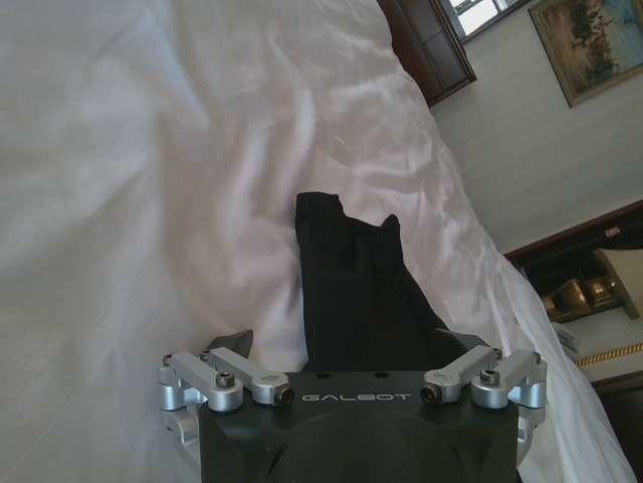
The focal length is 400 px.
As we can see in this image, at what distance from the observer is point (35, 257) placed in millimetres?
131

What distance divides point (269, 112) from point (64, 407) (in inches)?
9.79

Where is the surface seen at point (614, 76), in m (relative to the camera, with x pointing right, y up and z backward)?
(2.111, 1.237, -2.858)

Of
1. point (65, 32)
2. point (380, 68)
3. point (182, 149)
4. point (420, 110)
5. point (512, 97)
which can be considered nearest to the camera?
point (65, 32)

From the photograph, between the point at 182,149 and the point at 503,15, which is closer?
the point at 182,149

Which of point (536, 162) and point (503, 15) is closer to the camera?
point (503, 15)

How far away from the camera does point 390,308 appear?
32.4 centimetres

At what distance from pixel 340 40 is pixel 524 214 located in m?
3.27

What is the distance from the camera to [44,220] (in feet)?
0.45

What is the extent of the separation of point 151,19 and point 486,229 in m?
3.69

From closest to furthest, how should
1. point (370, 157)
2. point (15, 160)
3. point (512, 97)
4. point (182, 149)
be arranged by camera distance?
point (15, 160) < point (182, 149) < point (370, 157) < point (512, 97)

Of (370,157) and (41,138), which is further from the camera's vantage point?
(370,157)

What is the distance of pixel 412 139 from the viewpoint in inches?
31.63

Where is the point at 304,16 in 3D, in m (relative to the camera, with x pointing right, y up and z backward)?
(-0.025, 0.303, -0.518)

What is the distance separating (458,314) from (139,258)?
0.49 m

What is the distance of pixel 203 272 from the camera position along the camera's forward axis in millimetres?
196

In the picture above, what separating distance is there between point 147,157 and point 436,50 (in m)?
2.91

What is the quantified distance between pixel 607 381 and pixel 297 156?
7.559ft

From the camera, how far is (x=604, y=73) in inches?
112.86

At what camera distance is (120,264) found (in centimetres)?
15.8

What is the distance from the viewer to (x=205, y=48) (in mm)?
260

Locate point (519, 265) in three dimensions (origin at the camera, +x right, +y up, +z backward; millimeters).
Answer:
(1732, -161, -3489)

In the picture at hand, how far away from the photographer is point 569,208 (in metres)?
3.33
